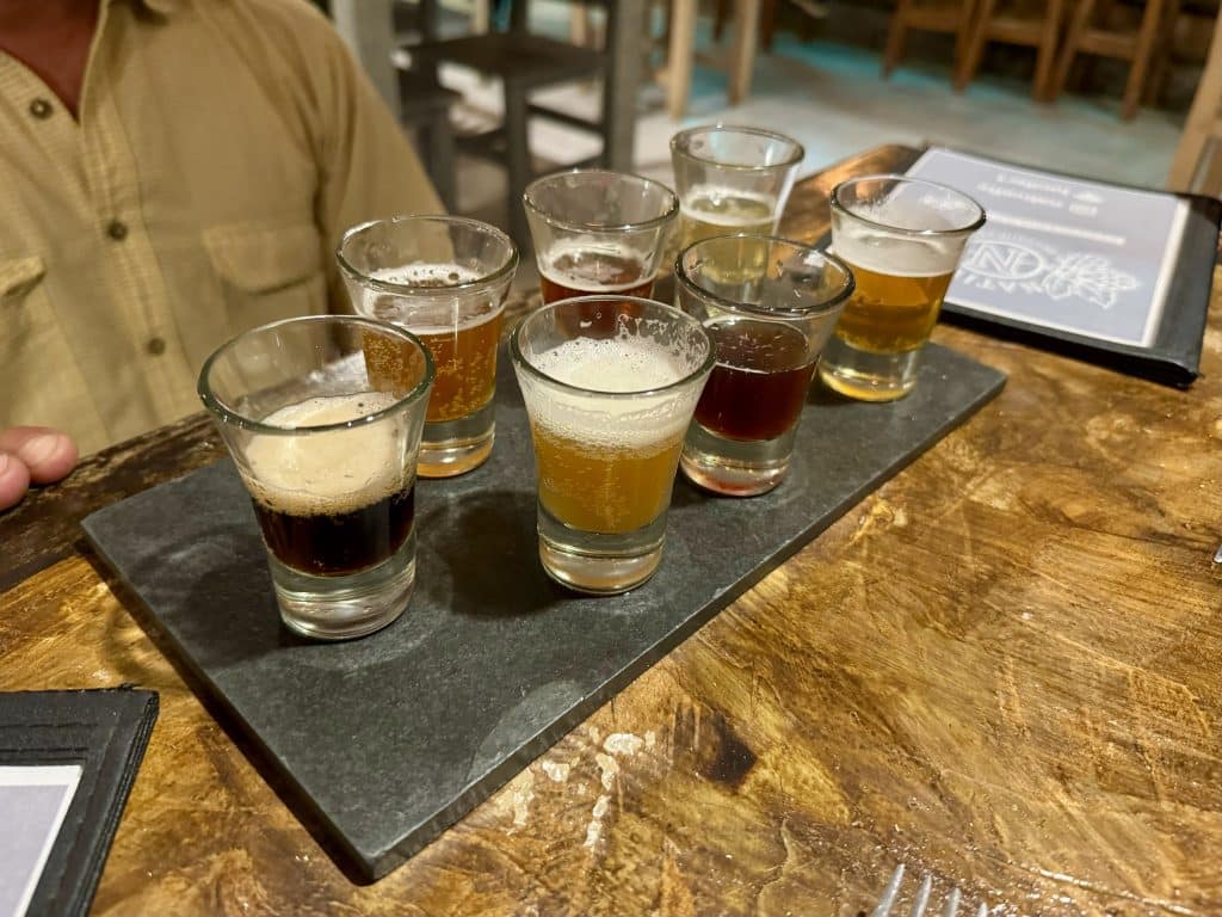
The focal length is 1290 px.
How far does the camera sit from pixel (320,456)? No need to be exact. Say it as you would aloud.
Answer: Three hundred eighteen millimetres
Please report the distance between the lens and pixel (1030,586). No need to be exact. Say it as you would aloud.
Answer: Three hundred seventy-nine millimetres
How far does the camera sit from the shot glass at (328,462)? No need to be exact. Say it as you would aloud.
Answer: Three hundred nineteen millimetres
How far away does the black slate coaster at (480,609) sit from the point where this was shot? No need to be exact. Say it as you would aloud.
Answer: Three hundred fifty-three millimetres
